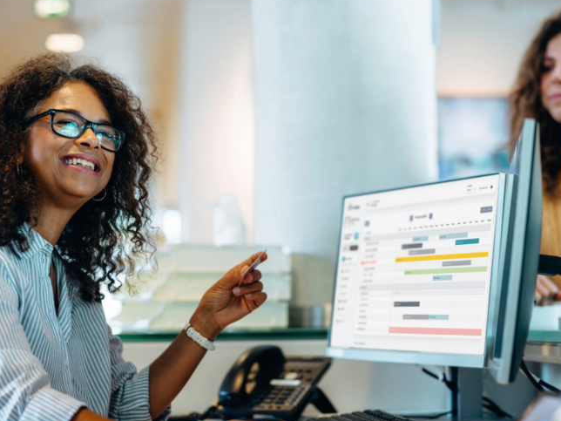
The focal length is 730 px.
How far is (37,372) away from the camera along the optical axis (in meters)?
1.01

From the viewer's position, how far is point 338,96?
1892 mm

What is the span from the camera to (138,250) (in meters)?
1.67

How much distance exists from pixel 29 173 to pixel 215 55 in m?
3.53

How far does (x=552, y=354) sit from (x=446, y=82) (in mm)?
3502

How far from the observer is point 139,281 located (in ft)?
5.96

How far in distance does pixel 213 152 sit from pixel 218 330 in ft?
10.9

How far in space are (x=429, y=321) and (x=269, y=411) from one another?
40 cm

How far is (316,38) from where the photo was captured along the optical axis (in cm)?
192

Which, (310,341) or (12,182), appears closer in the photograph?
(12,182)

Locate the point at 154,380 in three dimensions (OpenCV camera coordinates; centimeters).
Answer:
(-24, 33, 147)

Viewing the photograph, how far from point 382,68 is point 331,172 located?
31 centimetres

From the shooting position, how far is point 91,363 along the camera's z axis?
139 centimetres

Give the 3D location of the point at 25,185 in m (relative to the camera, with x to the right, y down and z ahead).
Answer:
(-0.43, -0.04, 1.28)

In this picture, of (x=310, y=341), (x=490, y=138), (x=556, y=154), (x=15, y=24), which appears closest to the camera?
(x=310, y=341)

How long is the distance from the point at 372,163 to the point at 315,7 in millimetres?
442

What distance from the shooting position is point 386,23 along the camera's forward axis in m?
1.93

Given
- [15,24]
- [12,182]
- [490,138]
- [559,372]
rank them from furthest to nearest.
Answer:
1. [15,24]
2. [490,138]
3. [559,372]
4. [12,182]

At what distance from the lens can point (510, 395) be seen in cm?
165

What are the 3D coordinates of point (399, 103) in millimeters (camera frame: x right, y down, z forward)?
(315, -284, 1920)

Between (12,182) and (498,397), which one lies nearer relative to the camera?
(12,182)

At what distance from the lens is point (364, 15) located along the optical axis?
75.5 inches

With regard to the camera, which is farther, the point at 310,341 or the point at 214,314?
the point at 310,341
